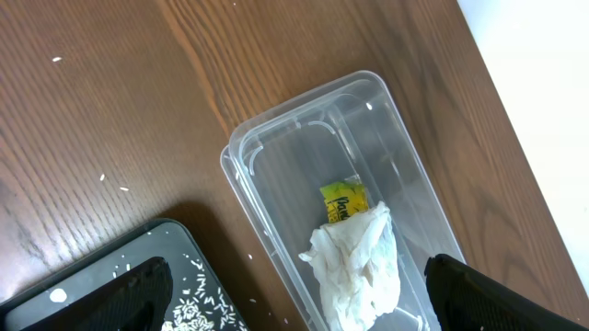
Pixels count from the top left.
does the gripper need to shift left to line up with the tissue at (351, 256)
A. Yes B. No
B
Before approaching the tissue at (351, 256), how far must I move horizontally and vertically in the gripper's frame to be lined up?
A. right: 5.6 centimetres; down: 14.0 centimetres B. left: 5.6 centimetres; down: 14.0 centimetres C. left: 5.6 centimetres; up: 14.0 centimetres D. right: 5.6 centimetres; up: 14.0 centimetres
A
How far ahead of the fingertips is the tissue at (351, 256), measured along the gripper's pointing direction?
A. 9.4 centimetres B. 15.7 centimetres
B
